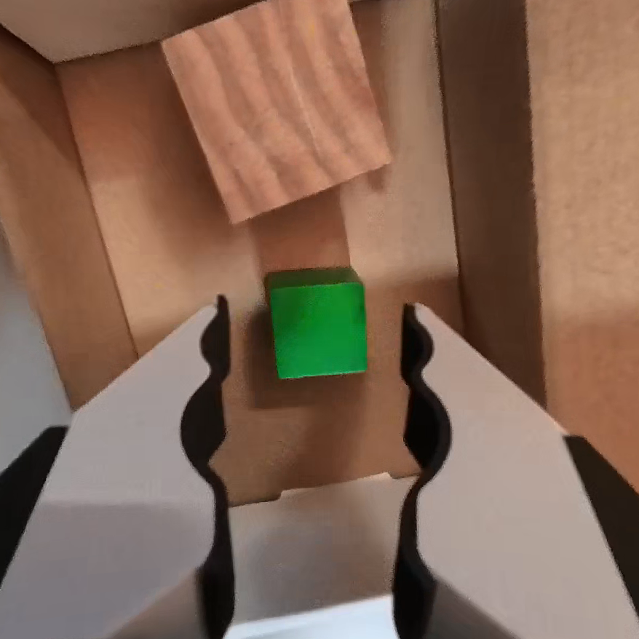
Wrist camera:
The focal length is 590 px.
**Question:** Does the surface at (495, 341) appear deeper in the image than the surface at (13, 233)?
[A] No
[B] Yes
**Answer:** B

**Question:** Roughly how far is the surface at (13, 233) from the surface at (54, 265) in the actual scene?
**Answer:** 1.6 centimetres

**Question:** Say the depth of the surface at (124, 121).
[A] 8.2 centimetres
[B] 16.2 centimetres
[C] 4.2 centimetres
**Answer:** B

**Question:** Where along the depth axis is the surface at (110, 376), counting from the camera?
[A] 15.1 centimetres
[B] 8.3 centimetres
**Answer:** A

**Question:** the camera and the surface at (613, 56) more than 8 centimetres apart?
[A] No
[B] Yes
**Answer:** B

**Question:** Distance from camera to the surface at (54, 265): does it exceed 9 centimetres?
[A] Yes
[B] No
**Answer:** A

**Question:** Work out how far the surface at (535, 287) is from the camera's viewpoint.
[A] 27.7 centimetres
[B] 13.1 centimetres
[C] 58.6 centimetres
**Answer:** B

